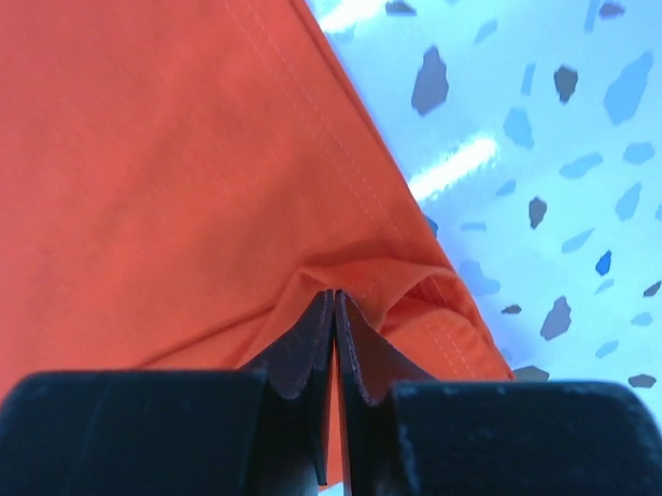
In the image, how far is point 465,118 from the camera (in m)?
0.156

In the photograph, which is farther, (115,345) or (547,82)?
(115,345)

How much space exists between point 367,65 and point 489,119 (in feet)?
0.162

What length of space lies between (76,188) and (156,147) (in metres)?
0.037

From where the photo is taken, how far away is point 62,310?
7.28 inches

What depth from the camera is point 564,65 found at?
0.149 m

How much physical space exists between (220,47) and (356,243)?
87 mm

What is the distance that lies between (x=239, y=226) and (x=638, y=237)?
0.166 meters

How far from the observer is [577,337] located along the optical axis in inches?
7.60

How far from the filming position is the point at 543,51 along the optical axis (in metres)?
0.147

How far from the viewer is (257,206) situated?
0.167m

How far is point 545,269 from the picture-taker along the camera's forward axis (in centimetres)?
18.0

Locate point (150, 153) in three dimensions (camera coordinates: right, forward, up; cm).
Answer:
(-6.8, 15.9, 3.5)

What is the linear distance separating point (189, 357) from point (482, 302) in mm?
133

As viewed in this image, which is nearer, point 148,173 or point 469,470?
point 469,470

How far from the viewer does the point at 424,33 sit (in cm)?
14.5

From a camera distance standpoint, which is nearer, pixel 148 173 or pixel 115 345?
pixel 148 173

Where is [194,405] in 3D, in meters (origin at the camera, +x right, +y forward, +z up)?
(-0.011, 0.035, -0.013)

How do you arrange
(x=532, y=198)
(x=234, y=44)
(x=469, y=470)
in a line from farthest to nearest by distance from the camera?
(x=532, y=198), (x=234, y=44), (x=469, y=470)

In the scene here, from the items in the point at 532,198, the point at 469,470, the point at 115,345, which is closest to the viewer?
the point at 469,470

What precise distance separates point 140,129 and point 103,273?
2.53 inches

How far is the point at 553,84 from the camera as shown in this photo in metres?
0.152

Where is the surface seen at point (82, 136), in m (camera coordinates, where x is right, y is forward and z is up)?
(-0.092, 0.157, 0.042)
